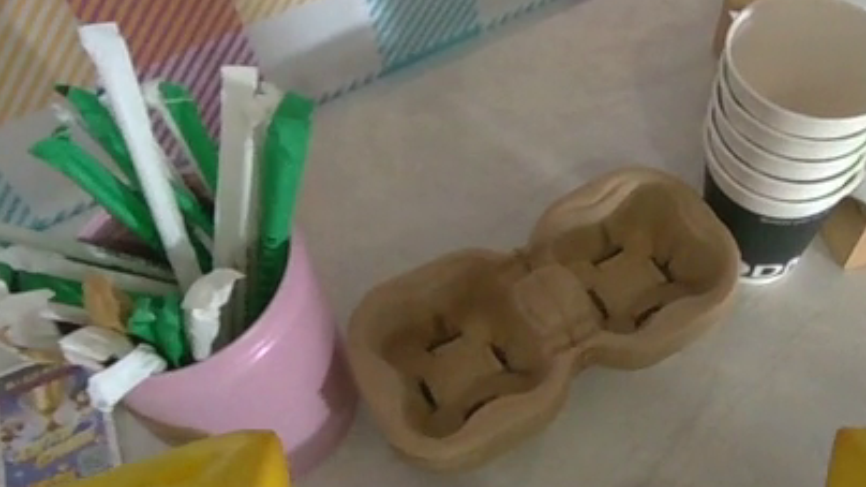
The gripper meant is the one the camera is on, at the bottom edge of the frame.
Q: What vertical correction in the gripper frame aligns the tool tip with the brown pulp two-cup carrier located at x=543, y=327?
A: It's 0.203 m down.
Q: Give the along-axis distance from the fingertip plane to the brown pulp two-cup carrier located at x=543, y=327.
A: It's 0.292 m.
